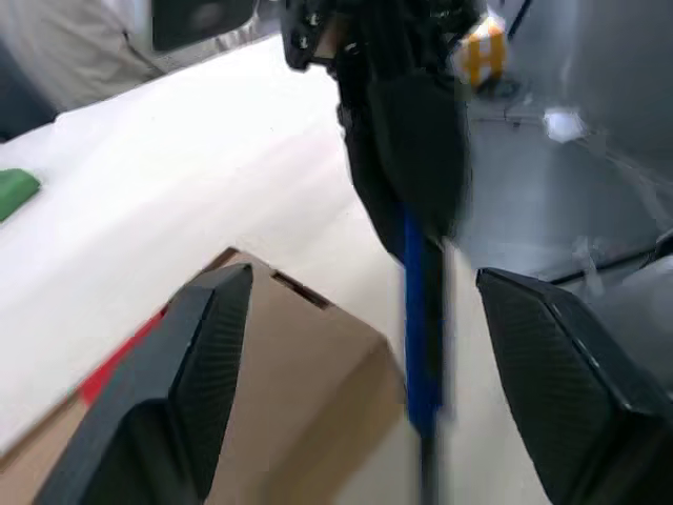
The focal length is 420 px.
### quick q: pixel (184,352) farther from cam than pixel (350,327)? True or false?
False

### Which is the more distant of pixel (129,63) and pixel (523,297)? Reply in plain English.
Measured from the camera, the farther of pixel (129,63) and pixel (523,297) is pixel (129,63).

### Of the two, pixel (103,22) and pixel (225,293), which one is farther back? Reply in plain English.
Checking pixel (103,22) against pixel (225,293), the farther from the camera turns out to be pixel (103,22).

